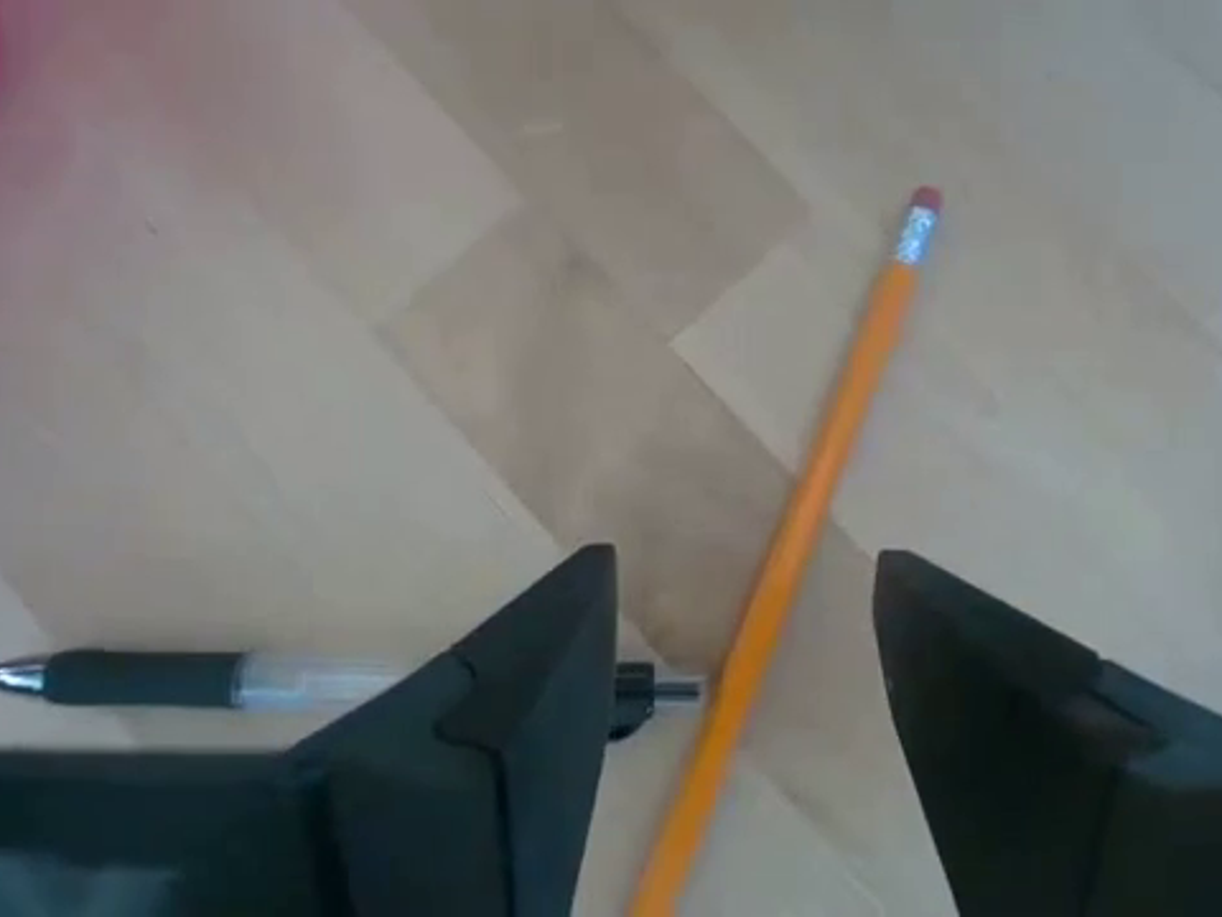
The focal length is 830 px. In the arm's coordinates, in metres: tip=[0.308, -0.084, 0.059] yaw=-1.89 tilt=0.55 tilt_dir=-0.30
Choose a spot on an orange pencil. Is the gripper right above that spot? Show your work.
Orange pencil: at (833, 472)
Where the gripper would land: (723, 603)
Error right in the picture ≈ 0.024 m
Error up in the picture ≈ 0.028 m
Picture right, in the arm's axes = (cos(yaw), sin(yaw)) = (cos(-1.89), sin(-1.89)) = (-0.314, -0.949)
Picture up, in the arm's axes = (-sin(yaw), cos(yaw)) = (0.949, -0.314)
Move = error right * picture right + error up * picture up = 0.024 * (-0.314, -0.949) + 0.028 * (0.949, -0.314) = (0.019, -0.032) m
Goal = tip + move = (0.308, -0.084) + (0.019, -0.032) = (0.327, -0.116) m
Distance to move = sqrt(0.019^2 + (-0.032)^2) = 0.037 m
Lined up (within 0.02 m)? 0.037 >= 0.02, so no
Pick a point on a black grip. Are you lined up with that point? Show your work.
Black grip: at (146, 678)
Where the gripper would land: (723, 603)
Error right in the picture ≈ -0.117 m
Error up in the picture ≈ -0.016 m
Picture right, in the arm's axes = (cos(yaw), sin(yaw)) = (cos(-1.89), sin(-1.89)) = (-0.314, -0.949)
Picture up, in the arm's axes = (-sin(yaw), cos(yaw)) = (0.949, -0.314)
Move = error right * picture right + error up * picture up = -0.117 * (-0.314, -0.949) + (-0.016) * (0.949, -0.314) = (0.022, 0.116) m
Goal = tip + move = (0.308, -0.084) + (0.022, 0.116) = (0.330, 0.032) m
Distance to move = sqrt(0.022^2 + 0.116^2) = 0.118 m
Lined up (within 0.02 m)? 0.118 >= 0.02, so no
